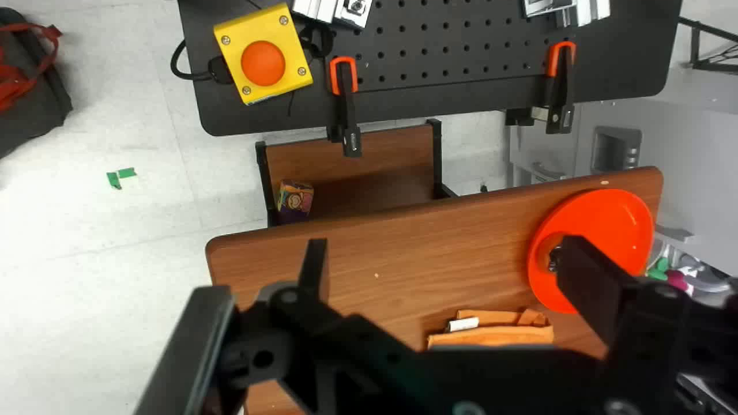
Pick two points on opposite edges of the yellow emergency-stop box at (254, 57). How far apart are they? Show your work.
Physical span ≈ 7.2 cm
Endpoints: (228, 67), (300, 42)
Span in pixels = √((300 − 228)² + (67 − 42)²) = 76 px
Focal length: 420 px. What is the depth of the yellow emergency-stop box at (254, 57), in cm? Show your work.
Depth = focal length × physical span / span in pixels = 420 × 7.2 / 76 = 39.8 cm
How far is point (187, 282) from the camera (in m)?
1.284
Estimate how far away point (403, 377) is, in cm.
8.0
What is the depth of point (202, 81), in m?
0.445
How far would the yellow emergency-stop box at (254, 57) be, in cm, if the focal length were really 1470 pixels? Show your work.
Depth = focal length × physical span / span in pixels = 1470 × 7.2 / 76 = 139.3 cm
